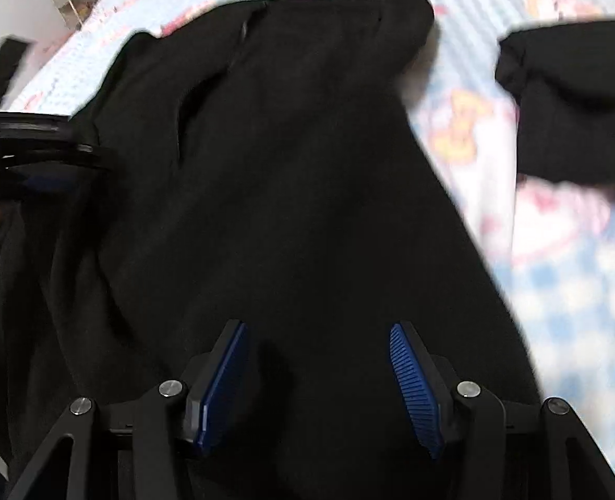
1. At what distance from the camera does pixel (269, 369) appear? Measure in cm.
That's 13.1 cm.
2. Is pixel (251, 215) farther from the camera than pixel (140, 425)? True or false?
true
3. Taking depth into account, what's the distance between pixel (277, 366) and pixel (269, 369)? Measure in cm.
Looks like 0.4 cm.
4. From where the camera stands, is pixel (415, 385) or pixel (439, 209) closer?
Pixel (415, 385).
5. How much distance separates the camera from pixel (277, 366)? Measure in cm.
Looks like 13.1 cm.
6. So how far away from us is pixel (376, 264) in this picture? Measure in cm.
Pixel (376, 264) sits about 14.5 cm away.
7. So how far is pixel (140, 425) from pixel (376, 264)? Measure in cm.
11.6 cm
